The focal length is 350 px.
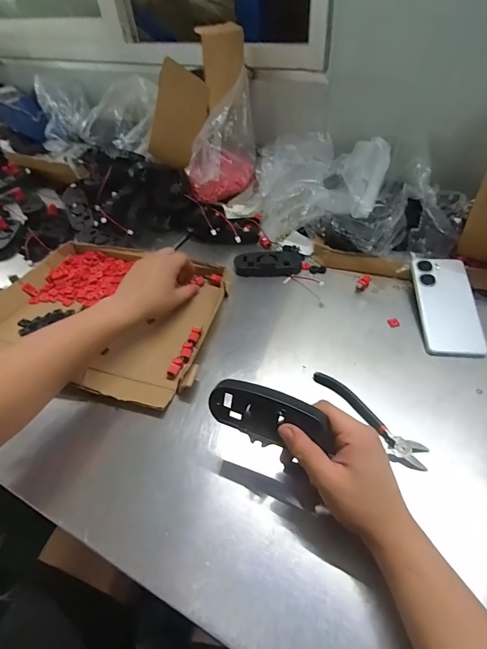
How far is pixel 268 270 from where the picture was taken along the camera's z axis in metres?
0.588

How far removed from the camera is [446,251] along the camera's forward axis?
1.876 feet

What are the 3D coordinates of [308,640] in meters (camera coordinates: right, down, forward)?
(0.052, 0.254, 0.279)

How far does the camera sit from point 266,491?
0.359m

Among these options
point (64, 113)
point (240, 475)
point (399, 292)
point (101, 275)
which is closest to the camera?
point (240, 475)

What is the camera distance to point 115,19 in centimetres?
80.8

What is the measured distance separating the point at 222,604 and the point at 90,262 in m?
0.543

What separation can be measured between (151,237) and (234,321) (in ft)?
0.936

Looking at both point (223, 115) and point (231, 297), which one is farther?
point (223, 115)

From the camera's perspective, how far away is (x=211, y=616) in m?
0.291

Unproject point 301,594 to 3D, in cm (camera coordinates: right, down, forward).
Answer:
(5.0, 23.2, 29.9)

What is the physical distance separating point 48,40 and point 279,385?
4.587 feet

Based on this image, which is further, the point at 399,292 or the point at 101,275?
the point at 101,275

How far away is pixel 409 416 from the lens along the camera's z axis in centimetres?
41.4

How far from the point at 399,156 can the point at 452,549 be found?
0.570 meters

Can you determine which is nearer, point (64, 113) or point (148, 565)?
point (148, 565)

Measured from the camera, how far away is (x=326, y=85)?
2.253 ft

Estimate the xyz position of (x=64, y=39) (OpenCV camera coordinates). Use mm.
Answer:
(-593, -942, 1147)

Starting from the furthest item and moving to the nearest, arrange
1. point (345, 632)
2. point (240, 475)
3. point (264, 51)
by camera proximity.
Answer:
point (264, 51) > point (240, 475) > point (345, 632)

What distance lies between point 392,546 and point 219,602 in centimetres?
15.4

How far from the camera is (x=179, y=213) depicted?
2.327ft

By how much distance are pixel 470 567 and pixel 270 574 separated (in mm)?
182

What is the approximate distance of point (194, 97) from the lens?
0.651 m
